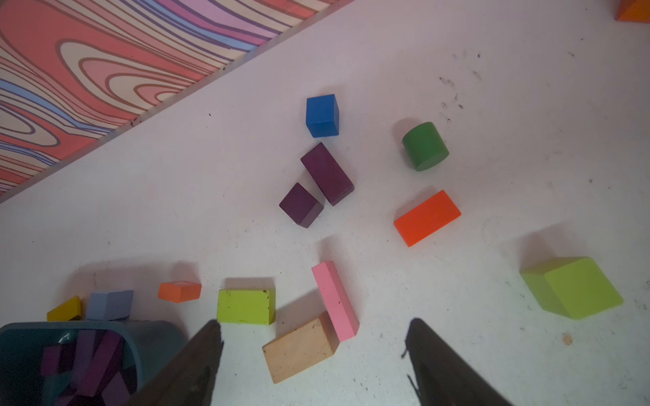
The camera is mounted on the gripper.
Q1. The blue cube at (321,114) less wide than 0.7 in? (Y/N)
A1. N

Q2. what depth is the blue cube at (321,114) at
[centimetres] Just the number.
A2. 23.8

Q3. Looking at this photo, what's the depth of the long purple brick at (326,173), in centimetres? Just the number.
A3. 23.7

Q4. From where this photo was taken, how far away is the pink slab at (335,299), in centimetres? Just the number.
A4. 19.7

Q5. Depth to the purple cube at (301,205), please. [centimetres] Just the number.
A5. 22.4

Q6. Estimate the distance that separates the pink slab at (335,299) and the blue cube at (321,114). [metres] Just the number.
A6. 0.170

